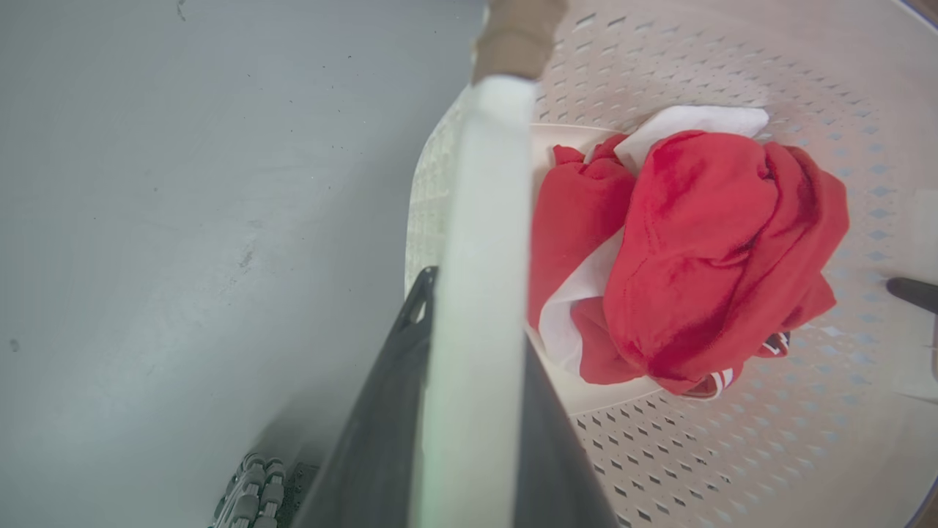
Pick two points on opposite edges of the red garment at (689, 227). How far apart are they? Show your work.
Physical size ≈ 14.3 cm
Opposite edges: (668, 390), (702, 133)
Apparent size = sqrt((702 - 668)^2 + (390 - 133)^2) = 259 px
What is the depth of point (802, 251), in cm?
17.4
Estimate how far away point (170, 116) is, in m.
0.217
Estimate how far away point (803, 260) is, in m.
0.175
